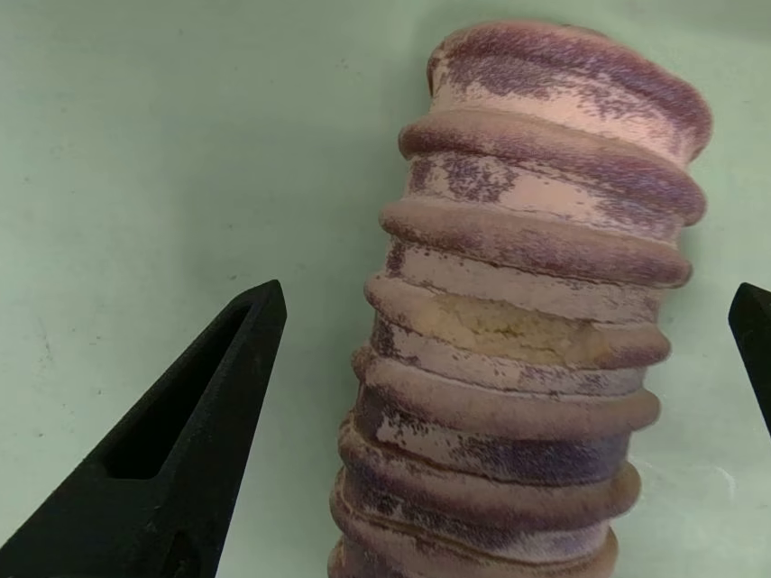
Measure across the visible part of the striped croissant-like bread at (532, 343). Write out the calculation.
Actual size ≈ 5.6 cm
Opposite edges: (375, 309), (645, 368)
Apparent size = √((645 - 375)² + (368 - 309)²) = 276 px
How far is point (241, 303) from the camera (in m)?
0.108
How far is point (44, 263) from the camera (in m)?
0.156
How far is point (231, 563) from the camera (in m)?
0.172
